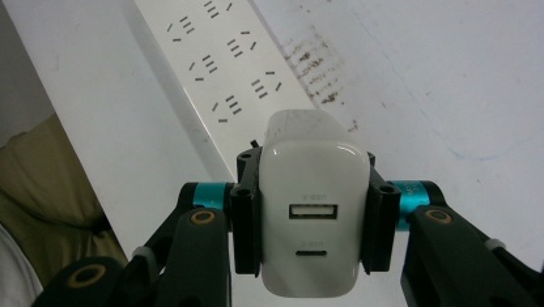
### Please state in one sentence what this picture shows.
A black robotic gripper with teal accents holds a white USB charger above a pale, marked work surface.

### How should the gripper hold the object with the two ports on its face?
Firmly by its sides, keeping the ports clear.

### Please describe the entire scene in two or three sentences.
A white charging block with two ports is held between the black jaws of a gripper in the foreground. Behind it lies a pale surface with dark smudges and a white panel bearing groups of short dark marks or slots. At the left edge, part of what appears to be a person in olive-brown clothing is visible.

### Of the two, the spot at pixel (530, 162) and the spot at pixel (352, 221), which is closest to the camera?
spot at pixel (352, 221)

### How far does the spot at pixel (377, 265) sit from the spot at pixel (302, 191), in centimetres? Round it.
3

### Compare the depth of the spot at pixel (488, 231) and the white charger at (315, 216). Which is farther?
spot at pixel (488, 231)

